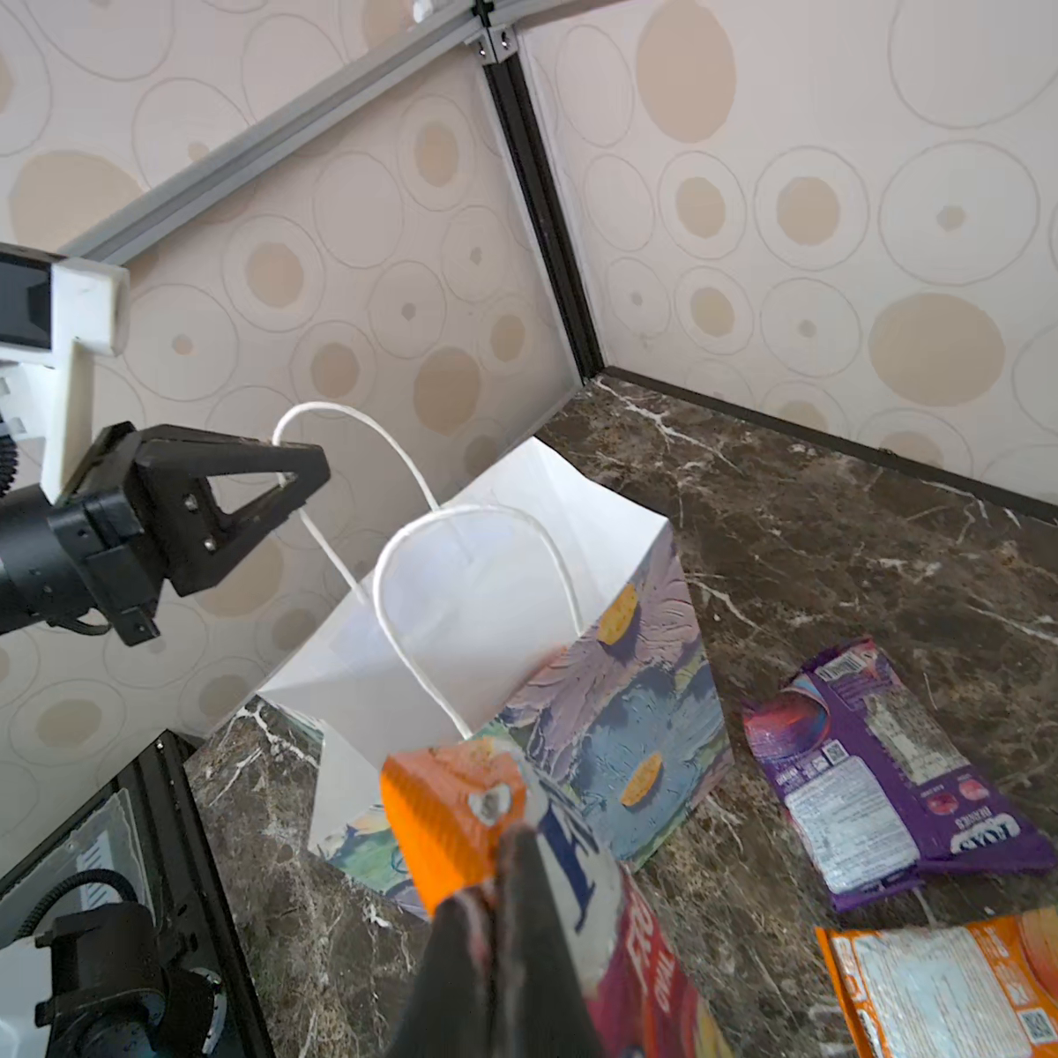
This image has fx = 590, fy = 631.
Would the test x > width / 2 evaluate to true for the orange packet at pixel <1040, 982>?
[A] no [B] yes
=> [B]
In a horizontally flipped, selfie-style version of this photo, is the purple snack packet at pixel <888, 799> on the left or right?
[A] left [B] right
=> [A]
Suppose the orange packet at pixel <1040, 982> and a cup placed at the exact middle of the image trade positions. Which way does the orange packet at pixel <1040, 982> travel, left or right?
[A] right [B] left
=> [B]
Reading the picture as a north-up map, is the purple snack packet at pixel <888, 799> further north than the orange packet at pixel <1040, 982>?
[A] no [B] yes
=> [B]
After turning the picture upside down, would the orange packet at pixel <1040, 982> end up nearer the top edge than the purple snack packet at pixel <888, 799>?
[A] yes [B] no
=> [A]
